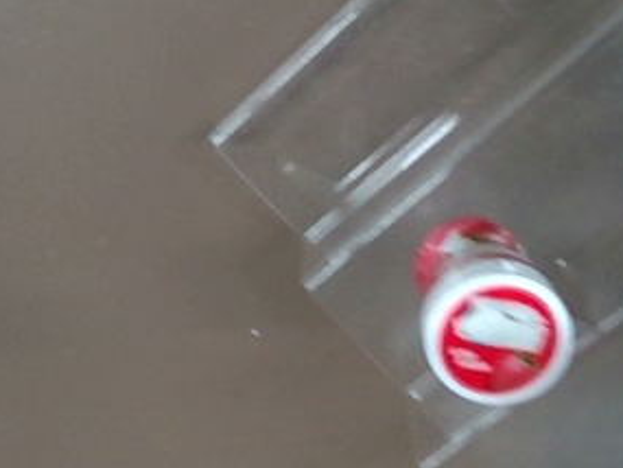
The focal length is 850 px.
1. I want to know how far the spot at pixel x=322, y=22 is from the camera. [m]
0.456
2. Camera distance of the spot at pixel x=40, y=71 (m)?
0.470
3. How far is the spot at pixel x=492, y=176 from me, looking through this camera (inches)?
18.7
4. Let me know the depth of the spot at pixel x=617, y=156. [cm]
46.9
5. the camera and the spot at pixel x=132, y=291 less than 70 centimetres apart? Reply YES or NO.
YES
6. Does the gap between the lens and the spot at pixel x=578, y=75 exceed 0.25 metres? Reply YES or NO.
YES
